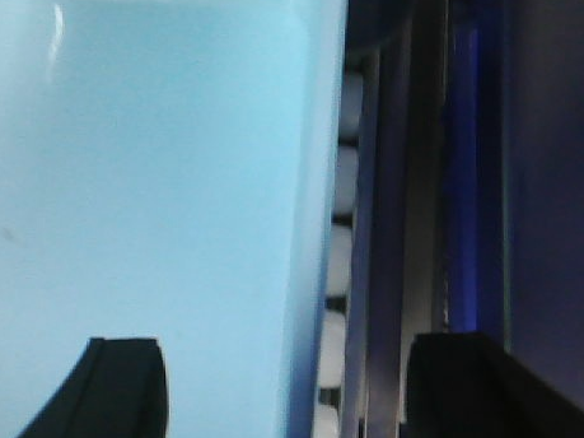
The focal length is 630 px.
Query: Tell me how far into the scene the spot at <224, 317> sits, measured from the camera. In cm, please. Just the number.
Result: 20.7
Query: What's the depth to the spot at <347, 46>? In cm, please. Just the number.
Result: 23.2
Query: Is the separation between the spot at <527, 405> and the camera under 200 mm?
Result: Yes.
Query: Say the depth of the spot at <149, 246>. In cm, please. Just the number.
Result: 20.3
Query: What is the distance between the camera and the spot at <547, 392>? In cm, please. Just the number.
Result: 9.0
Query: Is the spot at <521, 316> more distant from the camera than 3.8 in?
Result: Yes.
